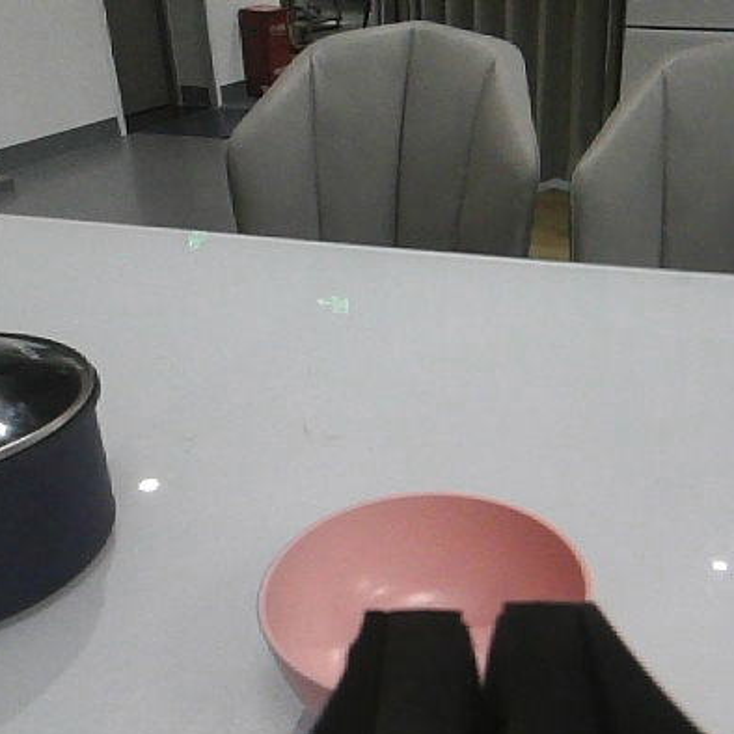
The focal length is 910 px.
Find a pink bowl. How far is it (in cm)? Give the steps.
Pixel: (410, 550)
Edges: (261, 624), (574, 549)
Apparent size = √((574 - 261)² + (624 - 549)²) = 322 px
True size ≈ 13.7 cm
Depth = focal length · true size / apparent size = 910 · 13.7 / 322 = 38.7 cm
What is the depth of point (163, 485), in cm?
54.9
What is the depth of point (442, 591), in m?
0.424
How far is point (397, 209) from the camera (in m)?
1.431
